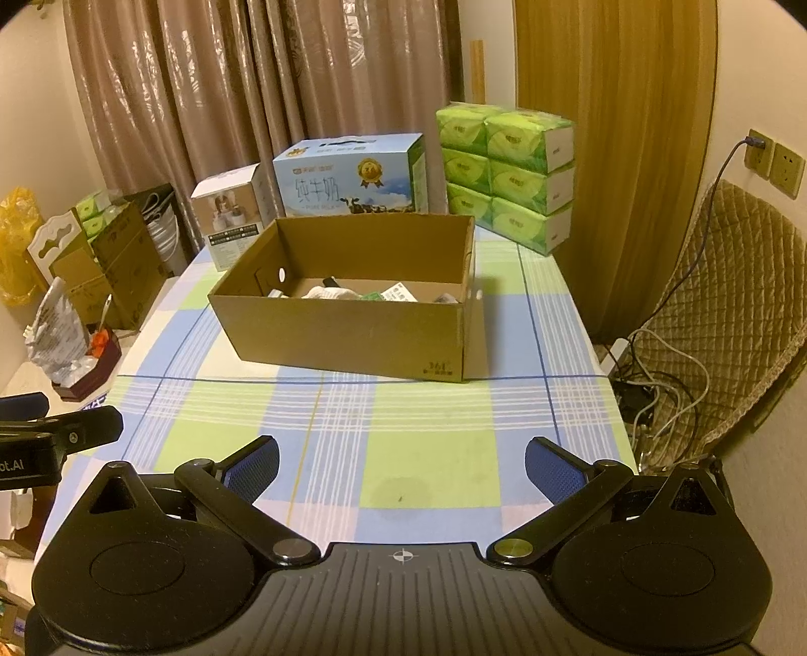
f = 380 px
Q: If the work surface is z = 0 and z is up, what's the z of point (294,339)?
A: 0.059 meters
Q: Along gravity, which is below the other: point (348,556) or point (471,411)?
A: Point (471,411)
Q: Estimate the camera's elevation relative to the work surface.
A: 0.380 meters
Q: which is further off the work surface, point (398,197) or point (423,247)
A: Point (398,197)
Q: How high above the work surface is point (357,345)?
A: 0.057 meters
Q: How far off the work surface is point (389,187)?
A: 0.131 meters
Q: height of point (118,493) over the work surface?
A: 0.316 meters
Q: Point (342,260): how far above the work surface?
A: 0.043 meters
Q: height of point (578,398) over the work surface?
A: 0.000 meters
